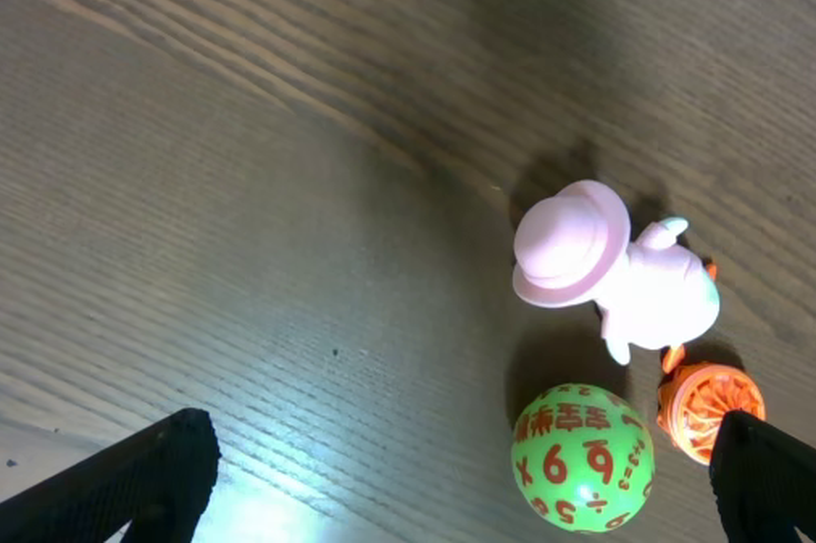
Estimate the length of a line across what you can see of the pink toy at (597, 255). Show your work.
Physical size ~ 10.6 cm
Endpoints: (529, 211), (709, 328)
Size in pixels = sqrt((709 - 529)**2 + (328 - 211)**2) = 215 px
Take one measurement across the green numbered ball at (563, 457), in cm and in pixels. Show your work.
Physical size ~ 6.1 cm
Endpoints: (512, 457), (652, 457)
Size in pixels = 652 - 512 = 140 px
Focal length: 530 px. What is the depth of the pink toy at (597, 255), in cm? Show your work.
Distance = focal length * physical size / size in pixels = 530 * 10.6 / 215 = 26.1 cm
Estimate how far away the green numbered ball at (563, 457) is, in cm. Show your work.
Distance = focal length * physical size / size in pixels = 530 * 6.1 / 140 = 23.1 cm
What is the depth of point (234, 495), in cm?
25.8
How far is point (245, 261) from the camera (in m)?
0.263
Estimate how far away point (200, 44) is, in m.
0.263
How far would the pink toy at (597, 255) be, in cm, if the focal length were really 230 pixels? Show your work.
Distance = focal length * physical size / size in pixels = 230 * 10.6 / 215 = 11.3 cm
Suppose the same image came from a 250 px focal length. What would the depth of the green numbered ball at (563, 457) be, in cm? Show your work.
Distance = focal length * physical size / size in pixels = 250 * 6.1 / 140 = 10.9 cm
